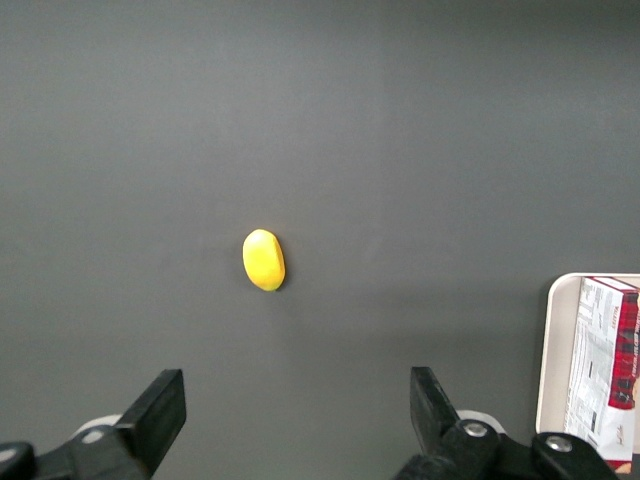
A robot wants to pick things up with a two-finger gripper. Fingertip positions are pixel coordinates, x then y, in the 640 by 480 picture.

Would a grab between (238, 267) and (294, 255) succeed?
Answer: Yes

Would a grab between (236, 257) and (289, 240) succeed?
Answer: Yes

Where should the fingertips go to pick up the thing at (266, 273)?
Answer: [[241, 265], [291, 256]]

